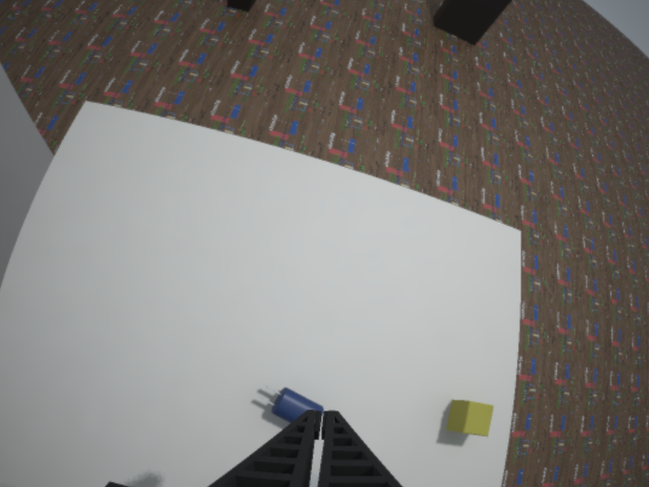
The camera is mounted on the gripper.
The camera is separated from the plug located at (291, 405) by 0.34 metres.
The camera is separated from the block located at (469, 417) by 0.37 metres.
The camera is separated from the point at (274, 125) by 1.38 metres.
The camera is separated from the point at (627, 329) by 1.58 metres.
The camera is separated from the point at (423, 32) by 1.84 metres.
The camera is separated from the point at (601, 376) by 1.43 metres.
